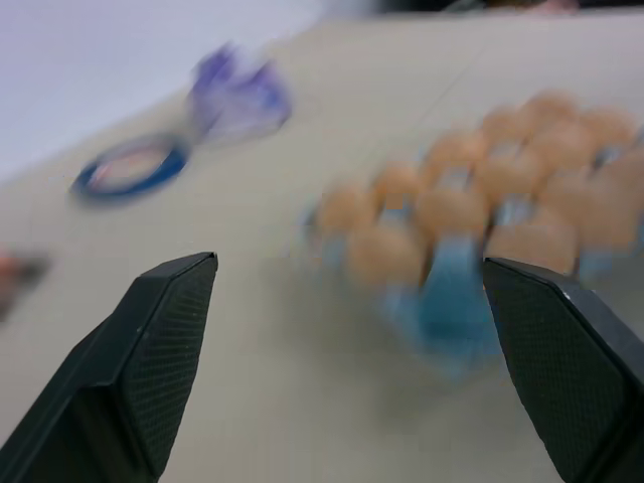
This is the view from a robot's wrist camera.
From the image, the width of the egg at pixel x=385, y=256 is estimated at 39 millimetres.
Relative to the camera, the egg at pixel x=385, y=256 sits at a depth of 189 millimetres.
